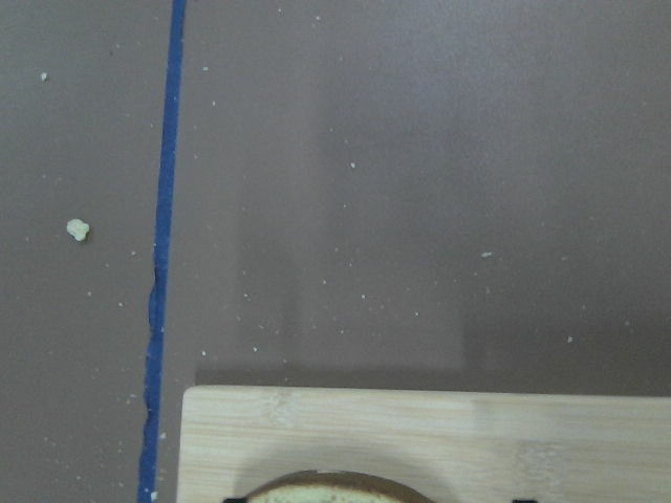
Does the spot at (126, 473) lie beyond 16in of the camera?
no

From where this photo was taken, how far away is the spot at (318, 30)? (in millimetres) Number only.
270

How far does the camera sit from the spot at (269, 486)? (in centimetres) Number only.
20.1

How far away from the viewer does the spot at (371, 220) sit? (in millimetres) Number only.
245

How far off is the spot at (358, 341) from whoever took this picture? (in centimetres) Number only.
23.6

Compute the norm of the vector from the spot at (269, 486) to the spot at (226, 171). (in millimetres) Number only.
161

